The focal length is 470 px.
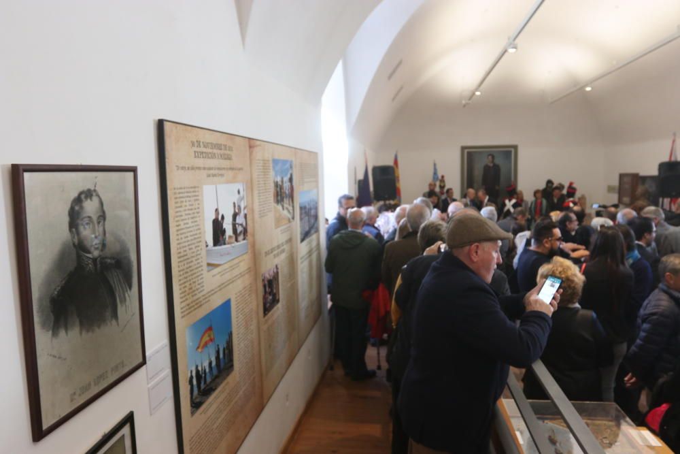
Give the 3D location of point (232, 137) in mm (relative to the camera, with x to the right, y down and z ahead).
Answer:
(-603, -502, 2623)

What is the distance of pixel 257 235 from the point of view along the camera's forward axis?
10.1ft

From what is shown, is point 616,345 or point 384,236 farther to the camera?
point 384,236

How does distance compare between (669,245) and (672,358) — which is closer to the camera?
(672,358)

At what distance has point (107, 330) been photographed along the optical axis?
156 centimetres

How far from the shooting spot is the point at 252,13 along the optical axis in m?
2.74

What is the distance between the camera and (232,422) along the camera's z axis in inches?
105

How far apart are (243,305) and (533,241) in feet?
8.66

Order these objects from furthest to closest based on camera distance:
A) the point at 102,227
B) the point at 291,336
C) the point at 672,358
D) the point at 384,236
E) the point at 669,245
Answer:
the point at 384,236
the point at 669,245
the point at 291,336
the point at 672,358
the point at 102,227

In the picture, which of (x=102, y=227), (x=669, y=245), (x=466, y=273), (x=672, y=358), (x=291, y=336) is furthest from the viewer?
(x=669, y=245)

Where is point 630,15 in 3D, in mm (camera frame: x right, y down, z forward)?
(5913, -4312, 9562)

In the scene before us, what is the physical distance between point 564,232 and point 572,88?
9691 millimetres

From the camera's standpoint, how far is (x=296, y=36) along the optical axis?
3465mm

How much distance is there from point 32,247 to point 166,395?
100 cm

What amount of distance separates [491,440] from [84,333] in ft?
6.62

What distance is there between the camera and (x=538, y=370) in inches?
78.1

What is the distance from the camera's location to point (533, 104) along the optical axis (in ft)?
53.6

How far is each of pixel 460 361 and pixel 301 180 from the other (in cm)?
262

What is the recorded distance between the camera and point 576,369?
9.56 ft

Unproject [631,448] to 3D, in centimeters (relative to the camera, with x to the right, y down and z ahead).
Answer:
(132, 100, 212)

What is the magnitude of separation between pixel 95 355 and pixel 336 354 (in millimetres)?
4550

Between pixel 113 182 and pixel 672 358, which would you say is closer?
pixel 113 182

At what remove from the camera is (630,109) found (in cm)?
1380
